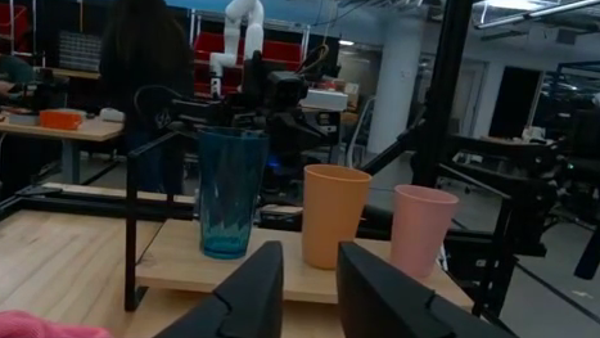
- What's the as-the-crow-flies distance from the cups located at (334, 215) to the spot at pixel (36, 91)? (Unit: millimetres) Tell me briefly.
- 2246 mm
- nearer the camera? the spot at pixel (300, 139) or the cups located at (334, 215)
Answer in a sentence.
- The cups located at (334, 215) are the nearer one.
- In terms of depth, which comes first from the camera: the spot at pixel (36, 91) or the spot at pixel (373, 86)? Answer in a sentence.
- The nearer one is the spot at pixel (36, 91).
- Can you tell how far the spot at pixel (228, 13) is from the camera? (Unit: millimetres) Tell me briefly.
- 2434 mm from the camera.
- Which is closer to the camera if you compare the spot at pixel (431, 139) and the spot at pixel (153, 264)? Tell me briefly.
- Should be the spot at pixel (153, 264).
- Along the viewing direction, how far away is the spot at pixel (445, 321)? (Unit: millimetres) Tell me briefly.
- Looks like 65 mm.
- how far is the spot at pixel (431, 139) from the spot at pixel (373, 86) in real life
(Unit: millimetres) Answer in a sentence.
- It's about 4401 mm.
